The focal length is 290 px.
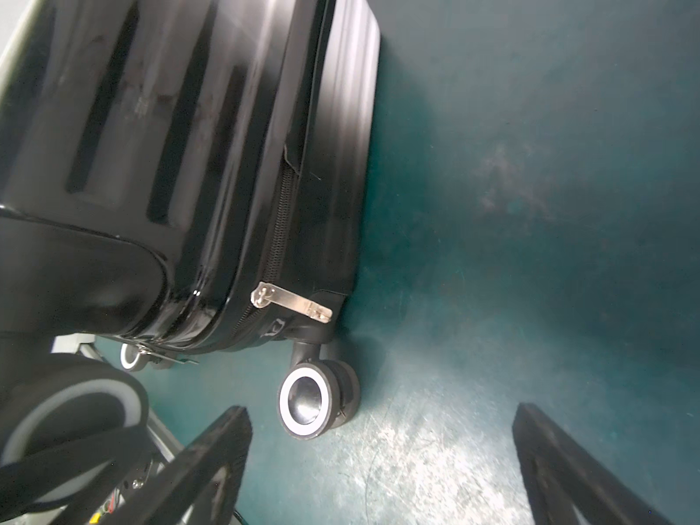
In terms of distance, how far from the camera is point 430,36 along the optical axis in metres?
0.326

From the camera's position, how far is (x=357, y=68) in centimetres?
29.5

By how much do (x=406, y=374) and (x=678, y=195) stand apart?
0.221 meters

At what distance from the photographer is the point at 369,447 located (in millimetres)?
253

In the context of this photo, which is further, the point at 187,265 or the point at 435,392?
the point at 435,392

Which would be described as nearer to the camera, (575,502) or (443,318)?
(575,502)

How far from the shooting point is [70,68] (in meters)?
0.146

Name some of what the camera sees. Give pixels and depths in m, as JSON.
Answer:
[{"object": "black corner wheel", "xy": [306, 401], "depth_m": 0.233}]

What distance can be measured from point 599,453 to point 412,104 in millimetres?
317

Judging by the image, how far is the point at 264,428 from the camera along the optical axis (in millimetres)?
324

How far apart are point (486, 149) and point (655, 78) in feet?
0.385

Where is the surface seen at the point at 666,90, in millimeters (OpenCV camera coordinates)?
(222, -113, 191)

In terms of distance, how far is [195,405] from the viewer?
15.69 inches

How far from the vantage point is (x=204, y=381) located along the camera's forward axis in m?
0.401

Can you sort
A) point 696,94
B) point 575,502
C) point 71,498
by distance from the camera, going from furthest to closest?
1. point 696,94
2. point 71,498
3. point 575,502

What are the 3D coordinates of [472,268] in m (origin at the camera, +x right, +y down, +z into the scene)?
(0.103, 0.005, 0.239)

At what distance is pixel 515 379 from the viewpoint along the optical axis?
0.670 feet

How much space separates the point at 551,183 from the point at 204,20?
26.0 centimetres
